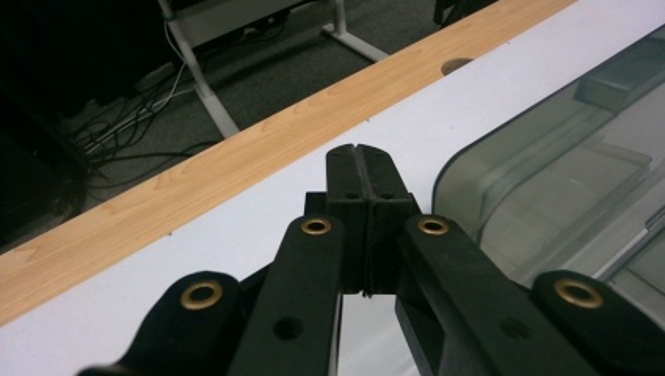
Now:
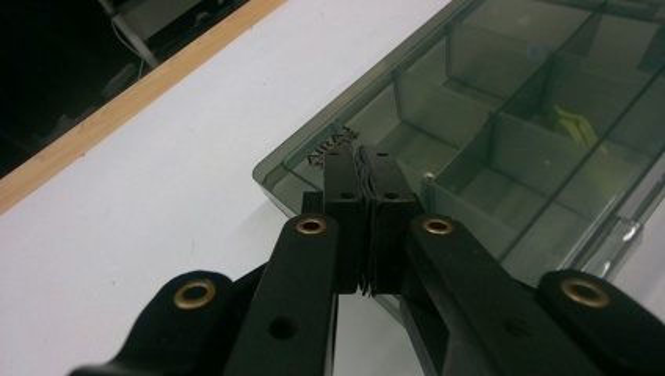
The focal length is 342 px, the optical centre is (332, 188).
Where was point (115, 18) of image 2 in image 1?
[171, 22]
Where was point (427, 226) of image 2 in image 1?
on the gripper
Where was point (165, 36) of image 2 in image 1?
[212, 45]
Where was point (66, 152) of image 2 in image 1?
[141, 209]
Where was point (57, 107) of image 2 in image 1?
[89, 91]
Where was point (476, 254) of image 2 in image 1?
on the gripper
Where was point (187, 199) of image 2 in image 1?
hidden
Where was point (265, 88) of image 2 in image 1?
hidden
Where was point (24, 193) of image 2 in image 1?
[90, 251]
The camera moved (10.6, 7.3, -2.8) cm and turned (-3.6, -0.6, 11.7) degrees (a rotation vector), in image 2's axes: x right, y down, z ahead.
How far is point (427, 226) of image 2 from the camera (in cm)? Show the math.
Match in image 1: it moves with the camera, so can't triangulate
Depth by eye: about 7.8 cm
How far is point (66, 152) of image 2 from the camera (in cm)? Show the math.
Match in image 1: (141, 209)
Lens distortion: small
Without the rotation = (141, 209) rotated by (3.6, 0.6, -11.7) degrees = (153, 225)
Parallax in x = 153 - 66 = 87 px
Pixels from centre = 153 - 332 = -179 px
Depth = (focal length * move right - pixels from centre * move ahead) / parallax = (342 * 10.6 - (-179) * (-2.8)) / 87 = (3625.2 - 501.2) / 87 = 3124 / 87 = 35.9 cm
